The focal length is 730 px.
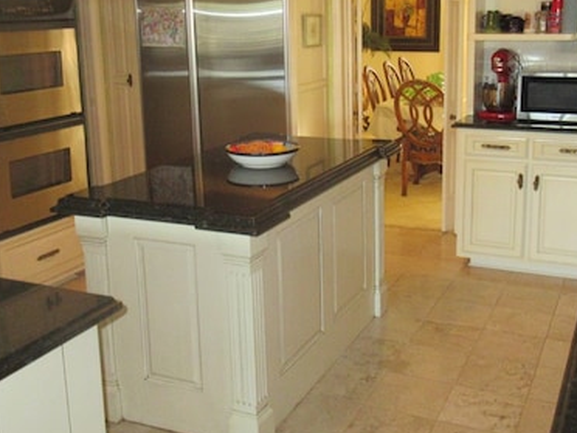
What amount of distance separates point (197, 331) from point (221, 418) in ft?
1.12

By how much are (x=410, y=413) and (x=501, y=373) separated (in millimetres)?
543

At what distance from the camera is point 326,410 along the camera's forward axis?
2.99 meters

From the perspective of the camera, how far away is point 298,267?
2887mm

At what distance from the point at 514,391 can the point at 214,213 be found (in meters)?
1.54

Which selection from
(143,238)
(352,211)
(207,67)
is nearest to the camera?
(143,238)

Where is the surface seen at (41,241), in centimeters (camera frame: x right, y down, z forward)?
(-141, 14, 425)

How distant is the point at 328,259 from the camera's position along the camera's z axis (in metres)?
3.15

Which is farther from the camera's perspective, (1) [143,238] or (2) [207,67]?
(2) [207,67]

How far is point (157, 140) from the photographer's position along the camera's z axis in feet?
17.8

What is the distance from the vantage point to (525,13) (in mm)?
4543

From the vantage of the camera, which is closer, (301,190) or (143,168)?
(301,190)

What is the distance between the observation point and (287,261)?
9.16ft

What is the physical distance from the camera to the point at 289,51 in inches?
189

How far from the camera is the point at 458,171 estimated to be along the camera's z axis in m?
4.45

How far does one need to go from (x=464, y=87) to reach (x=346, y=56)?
0.94 meters

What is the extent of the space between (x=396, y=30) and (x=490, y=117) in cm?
344

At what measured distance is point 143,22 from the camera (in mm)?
5223

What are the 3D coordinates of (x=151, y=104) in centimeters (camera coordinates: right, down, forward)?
(-101, -83, 536)

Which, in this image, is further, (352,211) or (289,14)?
(289,14)

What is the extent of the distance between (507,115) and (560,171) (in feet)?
1.68

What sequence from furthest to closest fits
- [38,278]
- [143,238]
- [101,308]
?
[38,278] > [143,238] > [101,308]

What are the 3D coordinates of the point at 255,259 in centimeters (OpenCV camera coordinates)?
(-11, 15, 250)
